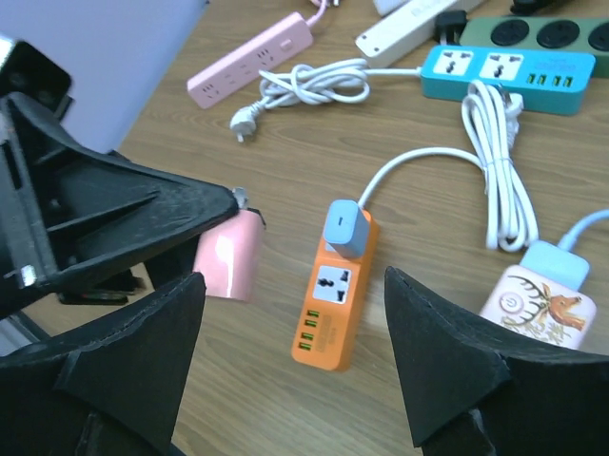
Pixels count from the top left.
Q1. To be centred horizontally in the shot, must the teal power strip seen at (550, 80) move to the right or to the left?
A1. Left.

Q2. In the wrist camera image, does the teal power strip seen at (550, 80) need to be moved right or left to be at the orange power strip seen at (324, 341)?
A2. Left.

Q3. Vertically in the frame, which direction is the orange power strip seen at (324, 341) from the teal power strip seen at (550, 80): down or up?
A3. Down.

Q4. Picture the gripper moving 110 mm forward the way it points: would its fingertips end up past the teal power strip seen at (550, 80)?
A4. No.

